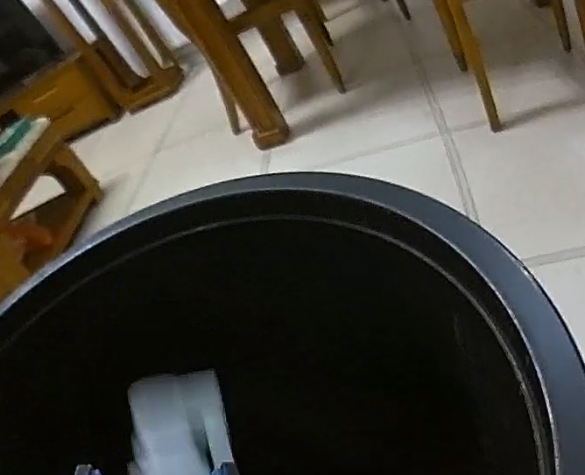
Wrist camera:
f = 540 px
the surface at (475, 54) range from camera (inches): 55.5
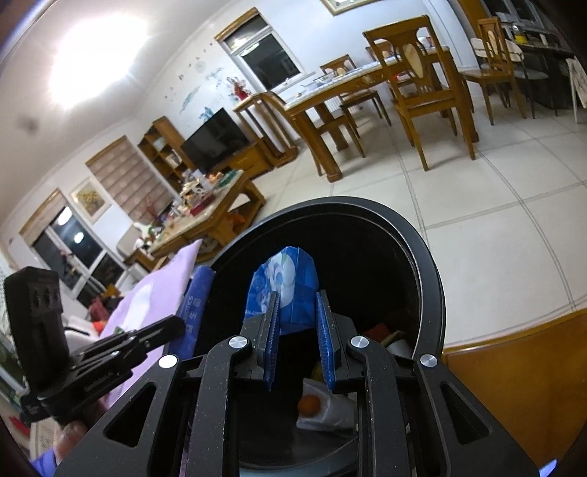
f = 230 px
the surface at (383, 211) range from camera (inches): 7.3
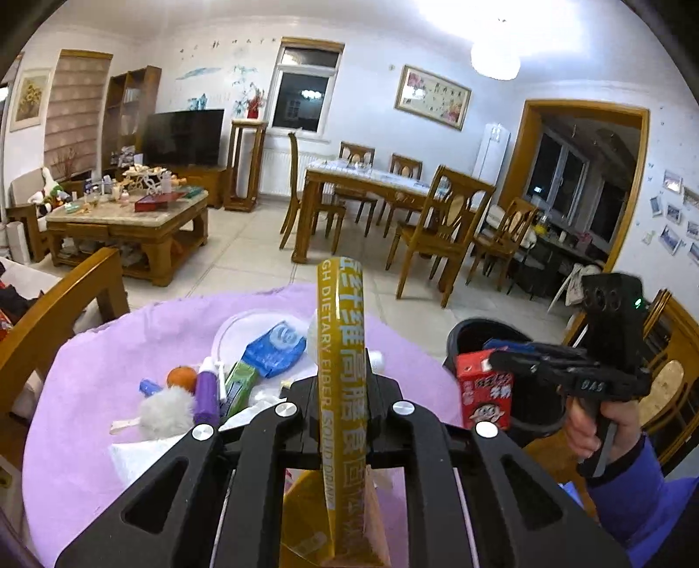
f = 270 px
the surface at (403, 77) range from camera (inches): 99.5
